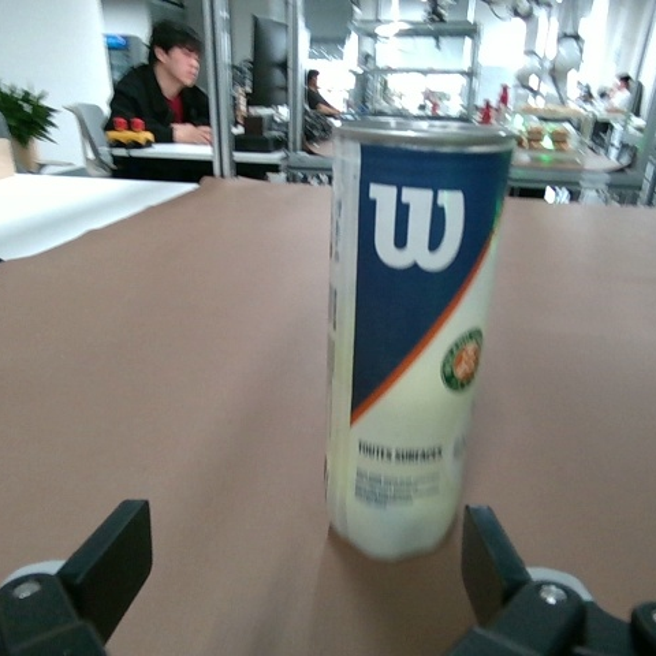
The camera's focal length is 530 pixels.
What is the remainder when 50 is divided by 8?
The remainder is 2, because 8 times 6 is 48.
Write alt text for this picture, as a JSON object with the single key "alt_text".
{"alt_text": "A clear can with a blue, white and orange label stands on a brown table in front of a robot gripper, with people working in a bright room behind."}
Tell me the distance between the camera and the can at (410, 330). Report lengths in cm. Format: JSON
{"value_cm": 21.2}
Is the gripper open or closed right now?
The gripper is open, with its two fingers spread well apart.
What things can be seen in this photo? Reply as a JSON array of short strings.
["tennis ball can", "brown tabletop", "black gripper fingers", "seated person in a dark jacket", "computer monitor", "green plant", "grey chair", "metal posts", "metal shelving"]
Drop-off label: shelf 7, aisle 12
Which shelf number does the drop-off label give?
The label gives shelf 7.
